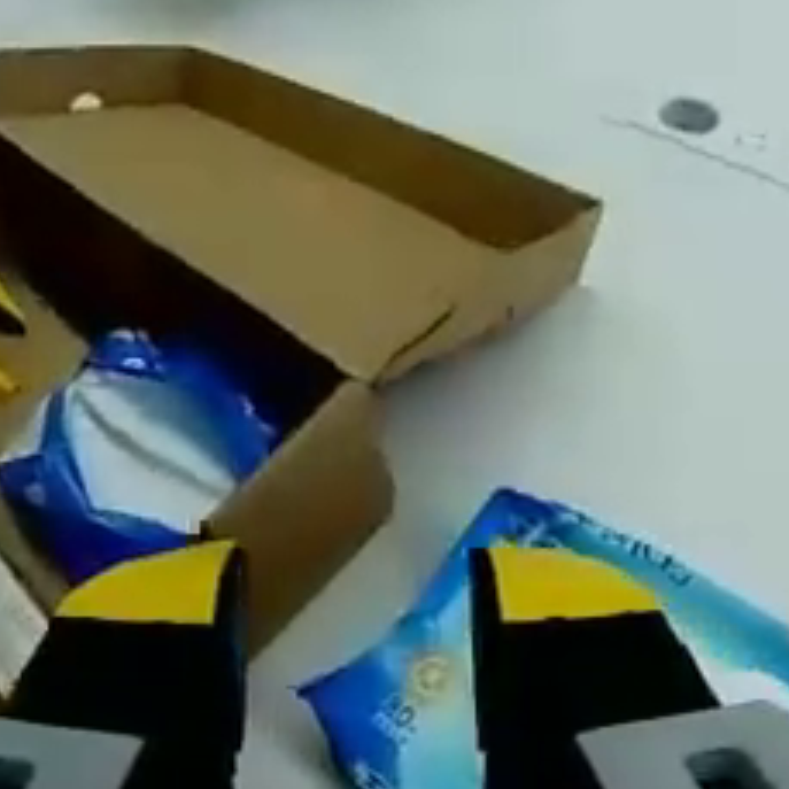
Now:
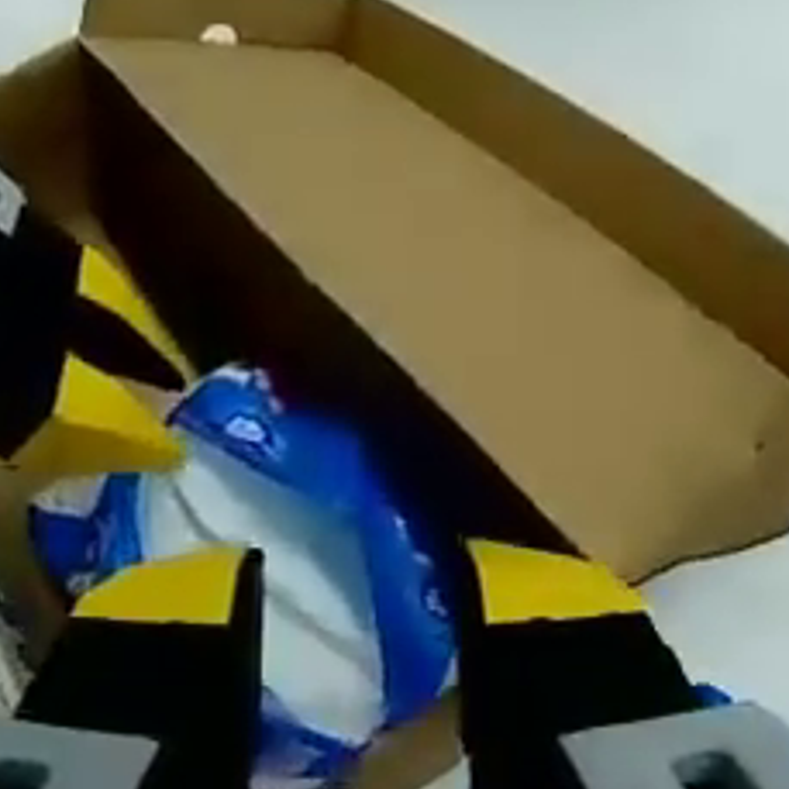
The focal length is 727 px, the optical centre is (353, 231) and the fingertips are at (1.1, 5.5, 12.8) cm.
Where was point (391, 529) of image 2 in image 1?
[240, 402]
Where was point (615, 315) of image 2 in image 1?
[399, 248]
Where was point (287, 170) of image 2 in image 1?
[144, 186]
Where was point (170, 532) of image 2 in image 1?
[93, 439]
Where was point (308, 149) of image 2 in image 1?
[159, 172]
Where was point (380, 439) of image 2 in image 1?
[226, 346]
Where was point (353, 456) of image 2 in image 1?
[208, 365]
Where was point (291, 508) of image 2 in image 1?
[165, 401]
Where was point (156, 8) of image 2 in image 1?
[36, 88]
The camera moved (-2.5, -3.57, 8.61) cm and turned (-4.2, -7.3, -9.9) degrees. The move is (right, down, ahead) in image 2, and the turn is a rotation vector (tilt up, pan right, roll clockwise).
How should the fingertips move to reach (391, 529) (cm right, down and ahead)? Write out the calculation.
In image 1: (240, 402)
Lens distortion: noticeable, but triangulation still works here
Corrected for the turn = (240, 402) rotated by (4.2, 7.3, 9.9) degrees = (312, 331)
Shift in y = 331 - 529 = -198 px
Pixels from centre = 331 - 231 = 100 px
Depth = (focal length * move down - pixels from centre * move ahead) / shift = (727 * (-3.57) - 100 * 8.61) / (-198) = (-2595.39 - 861) / (-198) = -3456.39 / (-198) = 17.5 cm
Right of the camera: about 1.0 cm
Down from the camera: about 7.6 cm
From the fingertips = (right, down, depth) - fingertips = (1.0, 7.6, 17.5) - (1.1, 5.5, 12.8) = (-0.1, 2.1, 4.7) cm
Between the fingers? no
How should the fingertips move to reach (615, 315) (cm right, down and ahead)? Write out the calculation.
In image 1: (399, 248)
Lens distortion: too large to triangulate
Depth by eye: about 22.5 cm
Right of the camera: about 8.5 cm
Down from the camera: about 2.7 cm
From the fingertips = (right, down, depth) - fingertips = (8.5, 2.7, 22.5) - (1.1, 5.5, 12.8) = (7.4, -2.8, 9.7) cm
Between the fingers? no
